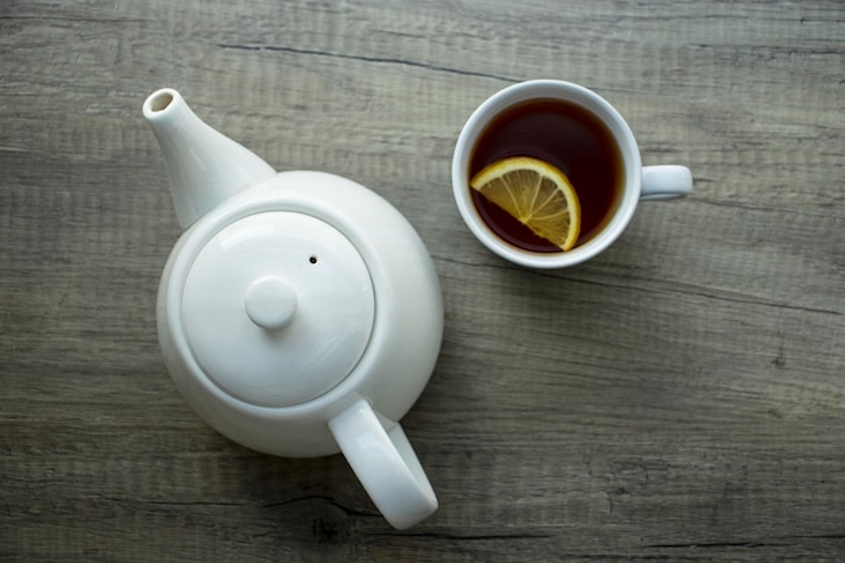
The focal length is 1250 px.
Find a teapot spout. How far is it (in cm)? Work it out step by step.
Position in the image: (199, 157)
Edge pixels: (150, 95), (231, 196)
Apparent size = sqrt((231 - 150)^2 + (196 - 95)^2) = 129 px
Physical size: about 5.9 cm
Distance = focal length * physical size / apparent size = 1250 * 5.9 / 129 = 57.2 cm
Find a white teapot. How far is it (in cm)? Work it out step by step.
Position in the image: (297, 308)
Edge pixels: (159, 93), (427, 515)
Apparent size = sqrt((427 - 159)^2 + (515 - 93)^2) = 500 px
Physical size: about 22.2 cm
Distance = focal length * physical size / apparent size = 1250 * 22.2 / 500 = 55.5 cm
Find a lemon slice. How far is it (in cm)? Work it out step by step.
Position in the image: (533, 197)
Edge pixels: (486, 166), (579, 228)
Apparent size = sqrt((579 - 486)^2 + (228 - 166)^2) = 112 px
Physical size: about 5.7 cm
Distance = focal length * physical size / apparent size = 1250 * 5.7 / 112 = 63.6 cm
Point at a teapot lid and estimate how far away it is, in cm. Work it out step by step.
Position in the image: (278, 308)
Edge pixels: (242, 400), (313, 216)
Apparent size = sqrt((313 - 242)^2 + (400 - 216)^2) = 197 px
Physical size: about 8.6 cm
Distance = focal length * physical size / apparent size = 1250 * 8.6 / 197 = 54.6 cm
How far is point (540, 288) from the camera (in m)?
0.689
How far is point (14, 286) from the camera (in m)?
0.695
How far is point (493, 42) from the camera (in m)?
0.689
